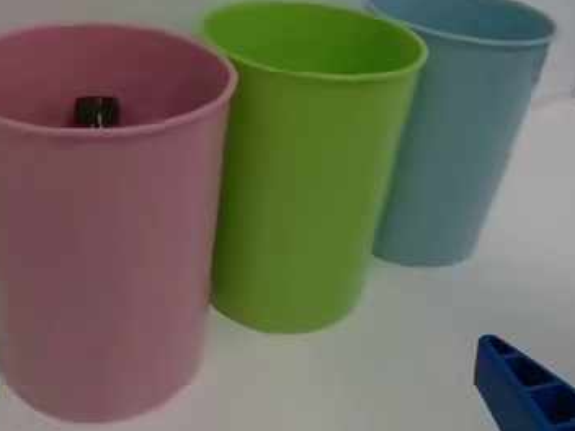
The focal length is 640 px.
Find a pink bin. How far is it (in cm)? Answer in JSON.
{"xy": [97, 244], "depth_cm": 34.9}
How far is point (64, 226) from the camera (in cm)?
34.0
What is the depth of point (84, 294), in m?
0.369
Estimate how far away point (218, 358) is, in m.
0.486
